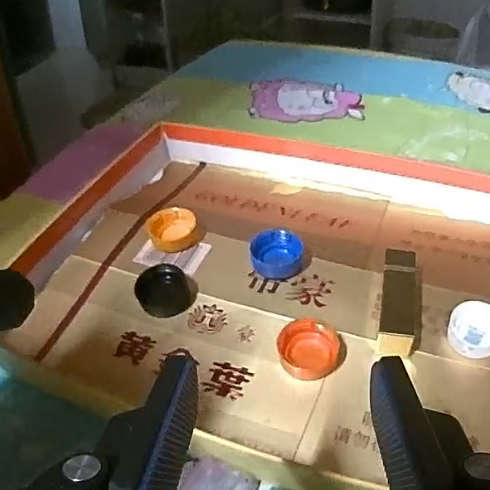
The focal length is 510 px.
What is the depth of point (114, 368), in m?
0.249
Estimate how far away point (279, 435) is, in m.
0.220
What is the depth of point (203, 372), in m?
0.247
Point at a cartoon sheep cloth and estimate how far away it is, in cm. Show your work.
Position in the image: (280, 100)
Endpoints: (251, 101), (361, 101)
Apparent size = 361 - 251 = 110 px
True size: about 11.0 cm
Distance from the camera = focal length * true size / apparent size = 510 * 11.0 / 110 = 51.0 cm
